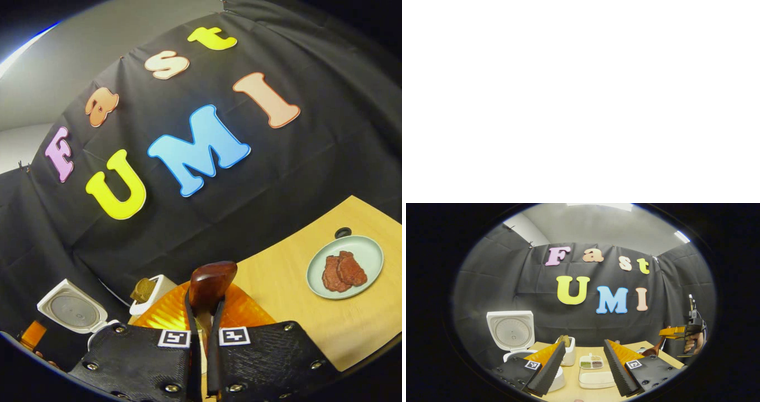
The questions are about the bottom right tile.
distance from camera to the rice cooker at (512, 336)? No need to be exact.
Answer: 32 cm
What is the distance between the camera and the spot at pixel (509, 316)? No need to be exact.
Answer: 30 cm
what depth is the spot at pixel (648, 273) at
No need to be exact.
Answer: 92 cm
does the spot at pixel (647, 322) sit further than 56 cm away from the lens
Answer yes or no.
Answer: yes
